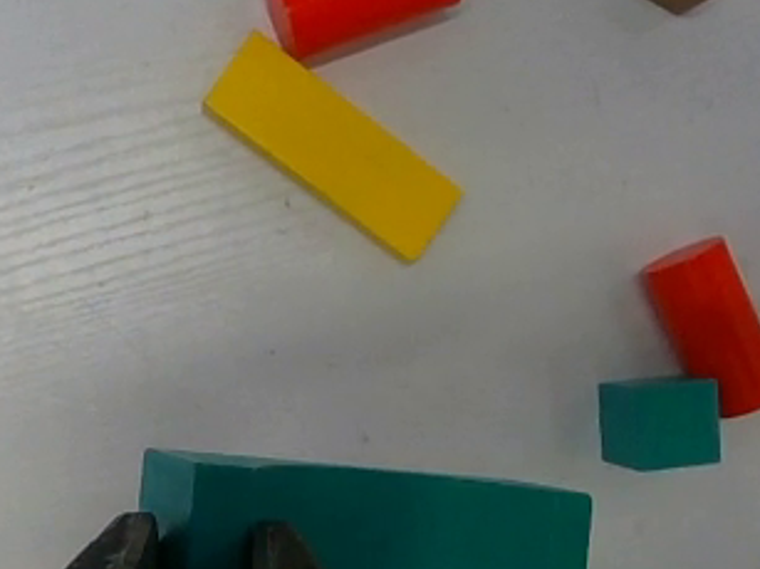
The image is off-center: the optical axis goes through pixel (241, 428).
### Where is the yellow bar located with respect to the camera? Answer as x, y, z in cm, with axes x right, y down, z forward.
(0.8, -9.1, 26.8)

